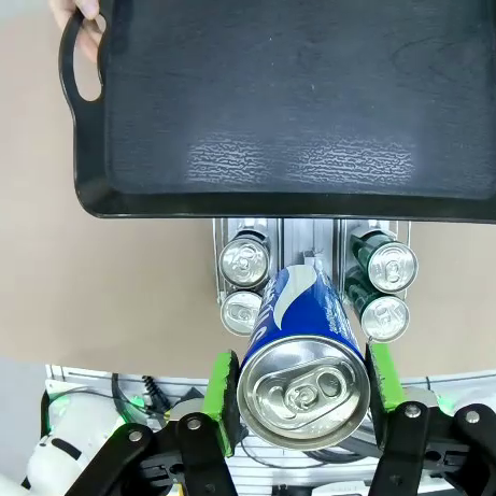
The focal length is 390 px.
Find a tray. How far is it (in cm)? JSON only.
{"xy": [238, 108], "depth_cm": 30.1}
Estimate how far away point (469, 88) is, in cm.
28.5
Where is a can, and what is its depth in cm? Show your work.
Pixel: (241, 307)
Opposite edges: (232, 332), (246, 290)
Apparent size = √((246 − 232)² + (332 − 290)²) = 44 px
Physical size ≈ 4.9 cm
Depth = focal length × physical size / apparent size = 390 × 4.9 / 44 = 43.4 cm
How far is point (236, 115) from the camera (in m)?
0.302
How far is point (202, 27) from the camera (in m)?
0.283
